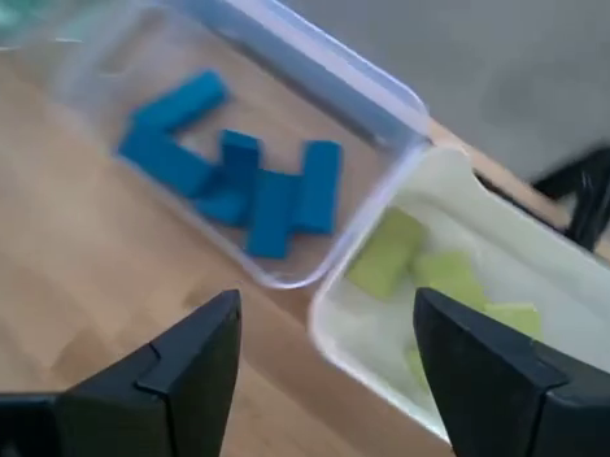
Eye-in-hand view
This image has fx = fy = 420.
fingertip-to-blue blocks at (x=257, y=195) lateral offset	3 centimetres left
the blue blocks at (x=257, y=195) approach depth from fingertips	19 centimetres
